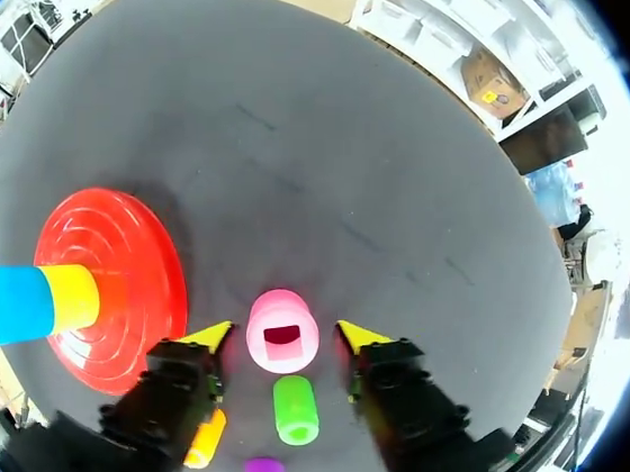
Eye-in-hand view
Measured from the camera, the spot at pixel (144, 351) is 115 mm away.
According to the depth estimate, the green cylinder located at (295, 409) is 109 mm from the camera.
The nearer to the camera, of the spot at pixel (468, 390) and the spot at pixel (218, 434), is the spot at pixel (218, 434).
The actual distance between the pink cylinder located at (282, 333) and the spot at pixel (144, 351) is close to 102 mm.
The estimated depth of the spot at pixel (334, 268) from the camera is 165 mm.
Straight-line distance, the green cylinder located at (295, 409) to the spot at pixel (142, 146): 223 mm.
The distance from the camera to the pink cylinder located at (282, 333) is 109 mm.
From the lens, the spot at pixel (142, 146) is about 149 mm away.
